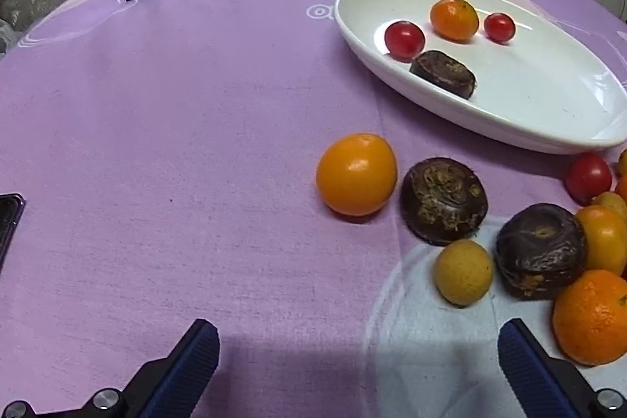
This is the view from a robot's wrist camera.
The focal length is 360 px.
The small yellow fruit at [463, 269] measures 2.6 centimetres across.
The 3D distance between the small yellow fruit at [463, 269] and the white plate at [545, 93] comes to 20.5 centimetres.
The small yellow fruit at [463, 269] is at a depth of 13.9 centimetres.
